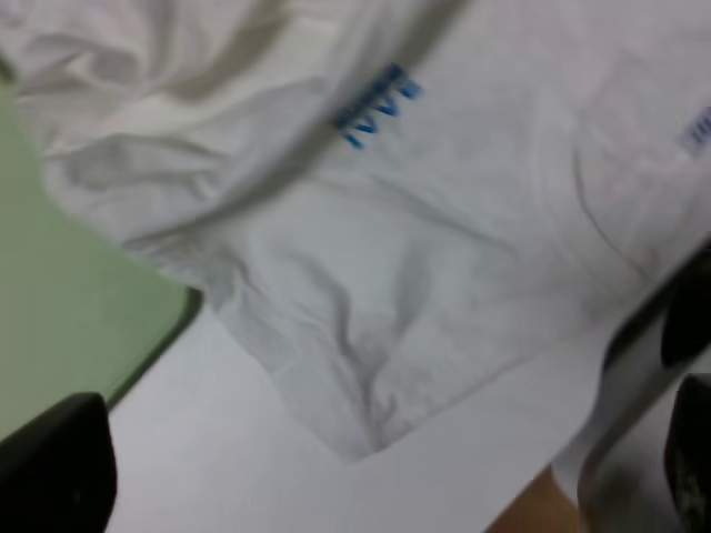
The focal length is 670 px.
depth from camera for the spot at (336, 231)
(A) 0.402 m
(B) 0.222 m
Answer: (A)
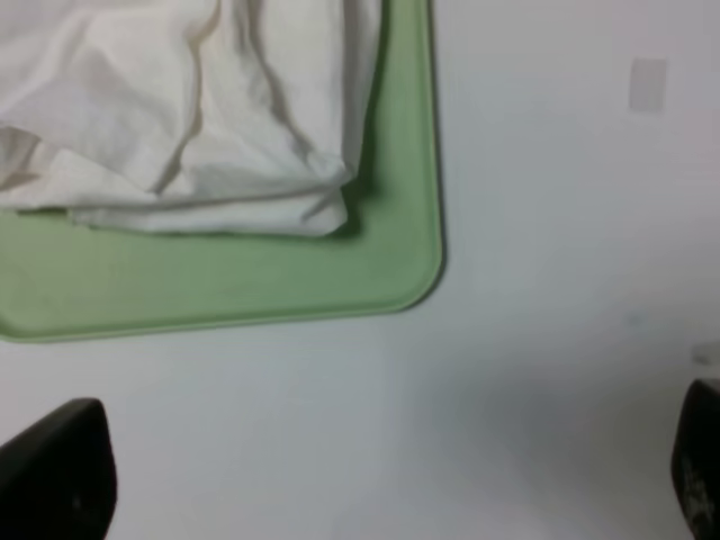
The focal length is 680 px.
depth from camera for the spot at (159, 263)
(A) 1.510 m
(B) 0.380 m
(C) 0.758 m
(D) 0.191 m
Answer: (B)
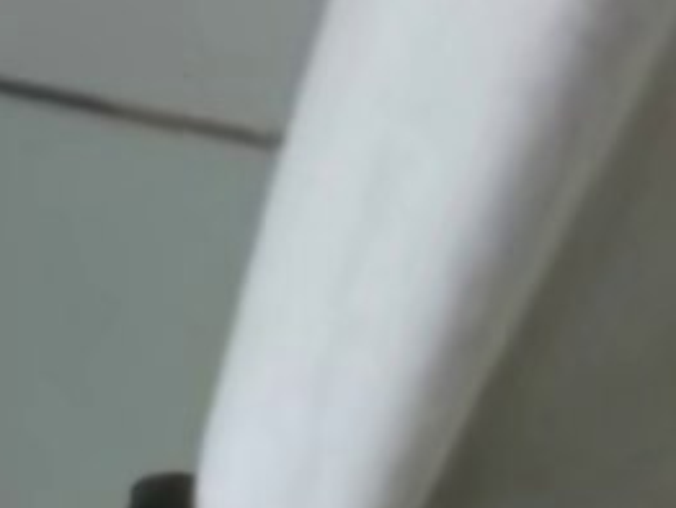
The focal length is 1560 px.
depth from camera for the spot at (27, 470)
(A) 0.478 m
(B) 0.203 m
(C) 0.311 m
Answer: (C)
